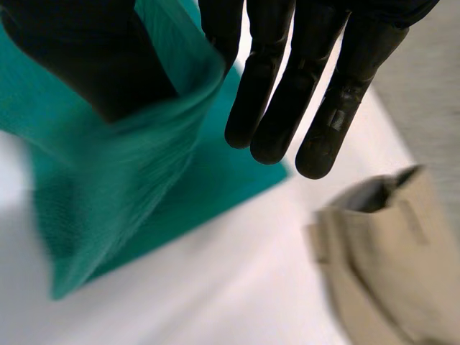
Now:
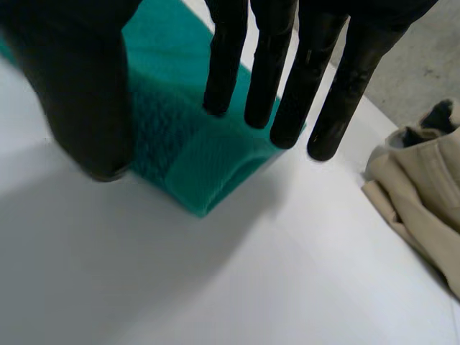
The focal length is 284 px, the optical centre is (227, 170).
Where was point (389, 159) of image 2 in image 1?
[334, 212]
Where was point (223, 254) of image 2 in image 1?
[147, 267]
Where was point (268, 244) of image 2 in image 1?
[187, 264]
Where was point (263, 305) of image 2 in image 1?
[163, 306]
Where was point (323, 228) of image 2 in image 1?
[244, 258]
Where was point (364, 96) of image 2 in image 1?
[387, 119]
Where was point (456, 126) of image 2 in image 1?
[393, 204]
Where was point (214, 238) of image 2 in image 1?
[145, 256]
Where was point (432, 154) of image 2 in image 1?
[358, 224]
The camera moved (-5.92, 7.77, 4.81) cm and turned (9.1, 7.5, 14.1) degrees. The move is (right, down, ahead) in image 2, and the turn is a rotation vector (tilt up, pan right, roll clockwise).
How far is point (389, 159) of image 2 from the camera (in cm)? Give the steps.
Same point in image 1: (334, 212)
Lens distortion: small
Corrected for the turn = (334, 212) rotated by (-9.1, -7.5, -14.1) degrees = (308, 233)
Disparity in x = 308 − 389 = -81 px
Pixels from centre = 308 − 227 = 81 px
Depth = (focal length × move right − pixels from centre × move ahead) / disparity = (284 × (-5.92) − 81 × 4.81) / (-81) = (-1681.28 − 389.61) / (-81) = -2070.89 / (-81) = 25.6 cm
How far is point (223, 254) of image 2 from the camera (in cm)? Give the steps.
Same point in image 1: (147, 267)
Lens distortion: small
Corrected for the turn = (147, 267) rotated by (-9.1, -7.5, -14.1) degrees = (133, 350)
Disparity in y = 350 − 254 = 96 px
Pixels from centre = 350 − 170 = 180 px
Depth = (focal length × move down − pixels from centre × move ahead) / disparity = (284 × 7.77 − 180 × 4.81) / 96 = (2206.68 − 865.8) / 96 = 1340.88 / 96 = 14.0 cm
